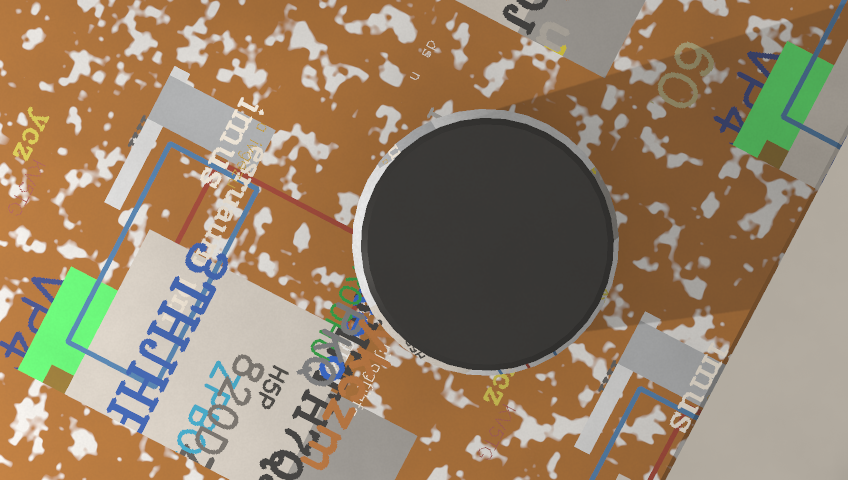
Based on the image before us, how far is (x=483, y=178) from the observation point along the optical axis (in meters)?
0.58

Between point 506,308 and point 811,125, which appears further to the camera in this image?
point 811,125

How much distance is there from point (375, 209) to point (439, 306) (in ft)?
0.11

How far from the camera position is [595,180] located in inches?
22.93

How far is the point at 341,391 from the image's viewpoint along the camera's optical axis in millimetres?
713

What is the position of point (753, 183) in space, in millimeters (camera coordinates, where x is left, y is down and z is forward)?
(-120, -21, 710)

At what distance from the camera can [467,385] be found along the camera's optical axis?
0.71 metres

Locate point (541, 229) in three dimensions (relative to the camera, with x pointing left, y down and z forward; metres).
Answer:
(-0.035, -0.003, 0.581)

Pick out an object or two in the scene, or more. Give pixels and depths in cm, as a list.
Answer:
- jar [485,242]: 58.1 cm

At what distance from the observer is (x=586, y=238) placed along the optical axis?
1.907 feet

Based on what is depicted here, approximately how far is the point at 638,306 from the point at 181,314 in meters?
0.17

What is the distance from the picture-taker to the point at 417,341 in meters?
0.58

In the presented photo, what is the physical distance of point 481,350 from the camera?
58.2 cm

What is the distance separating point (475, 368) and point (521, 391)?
0.13m

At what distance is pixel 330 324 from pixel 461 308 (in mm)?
138

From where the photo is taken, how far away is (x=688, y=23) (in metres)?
0.71

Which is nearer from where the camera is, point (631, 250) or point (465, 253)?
point (465, 253)
